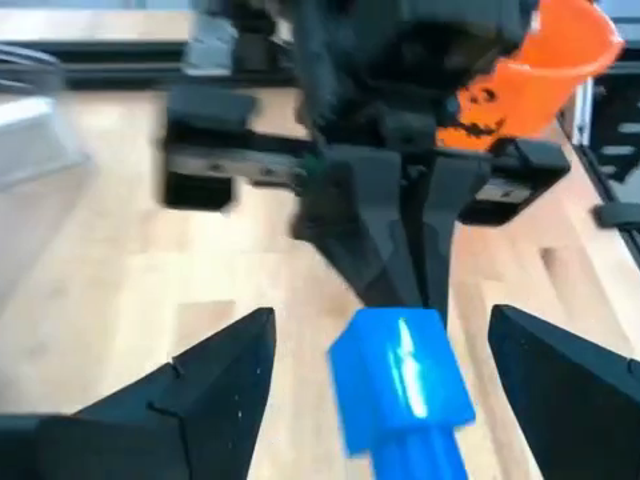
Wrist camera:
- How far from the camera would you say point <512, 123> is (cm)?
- 39.5 cm
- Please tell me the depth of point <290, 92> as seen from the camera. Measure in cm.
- 51.7 cm
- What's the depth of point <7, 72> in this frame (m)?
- 0.500 m
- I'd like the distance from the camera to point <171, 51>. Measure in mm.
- 525 mm
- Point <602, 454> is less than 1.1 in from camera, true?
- No
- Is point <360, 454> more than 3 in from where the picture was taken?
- Yes
